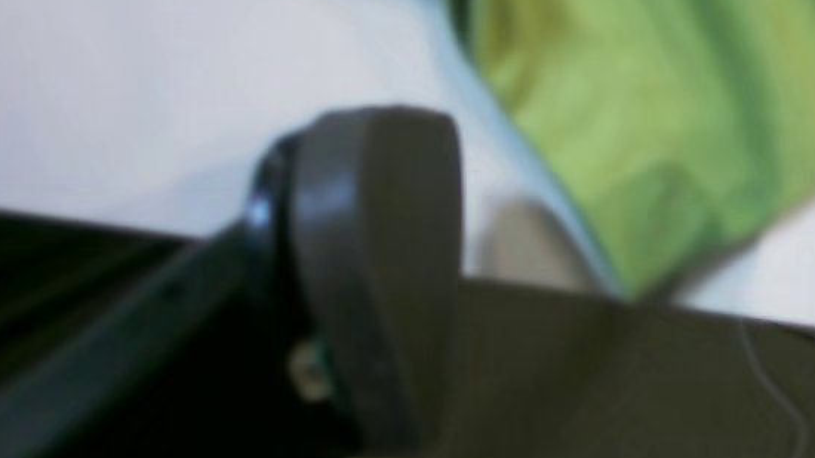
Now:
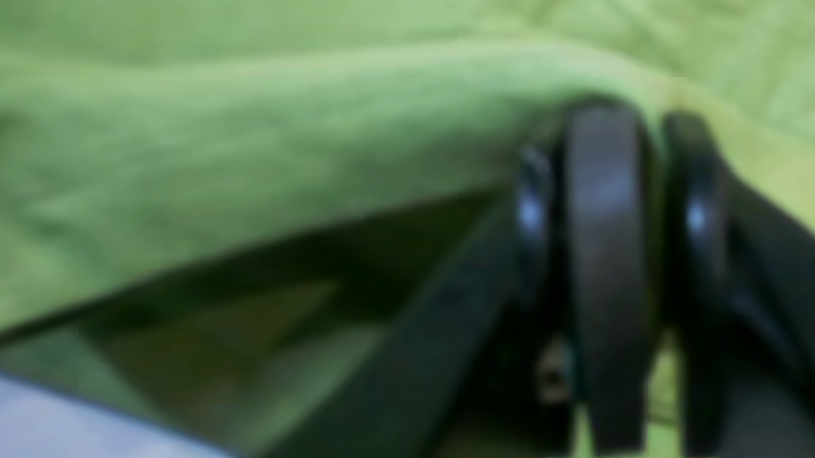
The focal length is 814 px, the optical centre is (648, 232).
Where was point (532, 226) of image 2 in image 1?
on the gripper
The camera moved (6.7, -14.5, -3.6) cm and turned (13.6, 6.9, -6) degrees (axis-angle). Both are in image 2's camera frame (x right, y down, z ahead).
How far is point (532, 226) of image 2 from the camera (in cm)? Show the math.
Match in image 1: it moves with the camera, so can't triangulate
Estimated depth ≈ 9.3 cm
